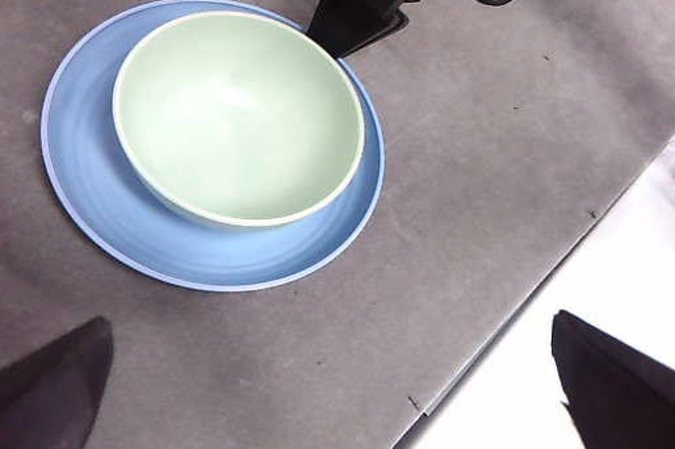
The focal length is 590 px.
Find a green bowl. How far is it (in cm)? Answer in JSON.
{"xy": [240, 128], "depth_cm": 40.0}
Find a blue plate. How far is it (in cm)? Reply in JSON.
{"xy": [101, 192], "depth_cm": 35.7}
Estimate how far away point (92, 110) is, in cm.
37.3
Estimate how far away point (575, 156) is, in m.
0.494
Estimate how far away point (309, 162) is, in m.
0.385
